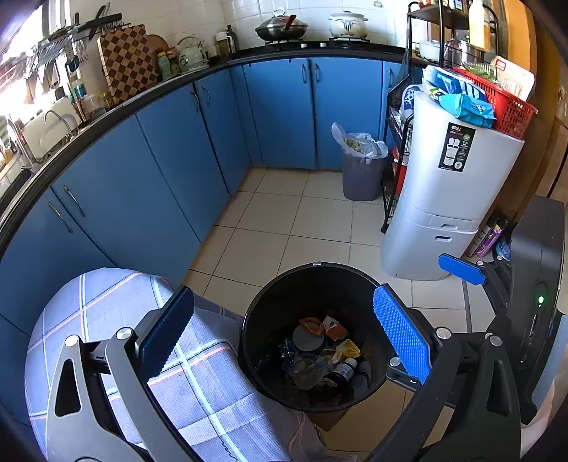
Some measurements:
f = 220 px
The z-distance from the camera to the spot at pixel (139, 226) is 65 centimeters.
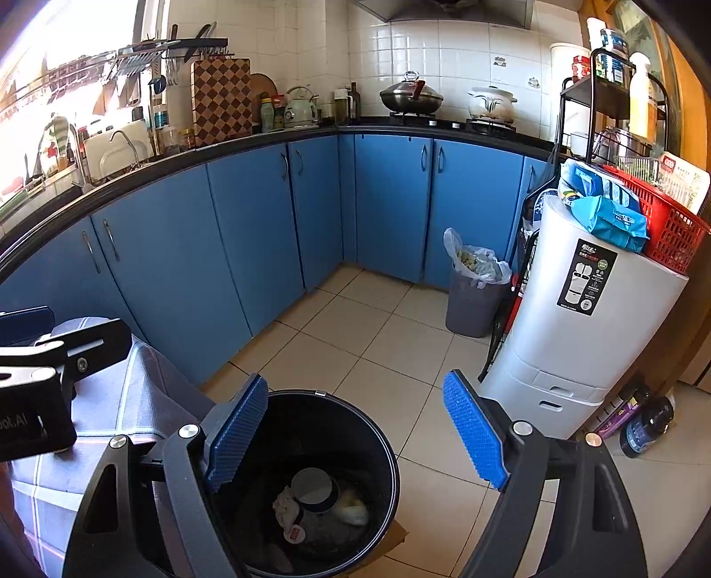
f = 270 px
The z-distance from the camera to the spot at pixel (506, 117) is 88 centimeters.
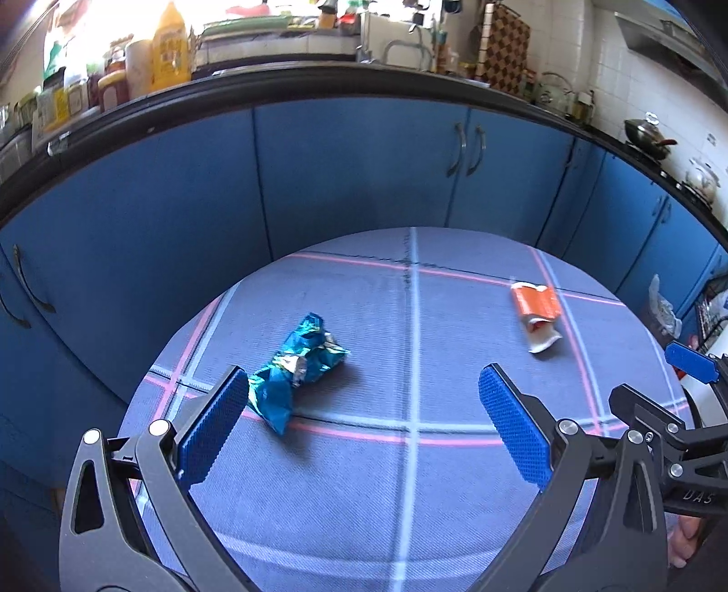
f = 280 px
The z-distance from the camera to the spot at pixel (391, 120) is 34 centimeters.
